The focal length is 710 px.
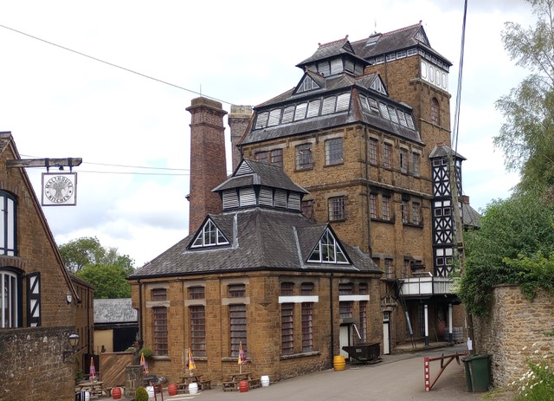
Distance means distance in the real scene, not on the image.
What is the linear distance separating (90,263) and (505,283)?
6393cm

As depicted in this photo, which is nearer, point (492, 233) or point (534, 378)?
point (534, 378)

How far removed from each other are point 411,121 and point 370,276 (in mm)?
12384

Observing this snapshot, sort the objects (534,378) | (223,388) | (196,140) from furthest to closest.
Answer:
(196,140), (223,388), (534,378)

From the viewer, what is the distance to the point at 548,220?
74.2 feet

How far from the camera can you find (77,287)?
39.8m

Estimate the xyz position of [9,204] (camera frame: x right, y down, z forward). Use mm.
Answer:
(-8452, 137, 22484)

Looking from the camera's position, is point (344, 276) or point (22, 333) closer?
point (22, 333)

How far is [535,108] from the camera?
3200cm

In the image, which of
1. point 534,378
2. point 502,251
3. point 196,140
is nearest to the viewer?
point 534,378

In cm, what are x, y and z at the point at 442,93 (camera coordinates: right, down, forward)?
(1105, -715, 4750)

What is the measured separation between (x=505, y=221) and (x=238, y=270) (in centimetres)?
1205

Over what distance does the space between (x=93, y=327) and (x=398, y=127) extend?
24.4 metres

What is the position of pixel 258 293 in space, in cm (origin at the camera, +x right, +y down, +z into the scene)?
(-79, 393, 3027)

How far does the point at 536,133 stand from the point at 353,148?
1034 cm

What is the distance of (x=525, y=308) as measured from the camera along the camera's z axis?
68.9 ft

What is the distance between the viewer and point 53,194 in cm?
1955

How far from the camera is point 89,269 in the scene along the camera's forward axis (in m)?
74.3

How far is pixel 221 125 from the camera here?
4288 cm

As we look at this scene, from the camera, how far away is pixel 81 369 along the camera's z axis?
39.4m

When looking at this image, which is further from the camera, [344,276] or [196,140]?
[196,140]

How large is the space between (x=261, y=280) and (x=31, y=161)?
11.6 metres

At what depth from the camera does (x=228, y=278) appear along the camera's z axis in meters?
31.4
